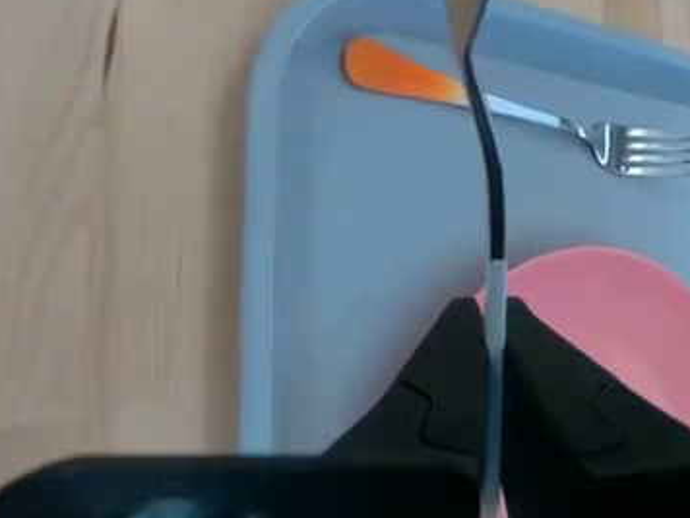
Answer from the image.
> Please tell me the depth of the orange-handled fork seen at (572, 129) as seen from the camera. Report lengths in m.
0.30 m
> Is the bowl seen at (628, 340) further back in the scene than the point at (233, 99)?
yep
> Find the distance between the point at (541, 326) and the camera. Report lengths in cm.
9 cm
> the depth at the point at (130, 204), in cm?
21 cm
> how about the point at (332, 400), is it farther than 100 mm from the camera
yep
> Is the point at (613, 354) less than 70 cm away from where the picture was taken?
yep
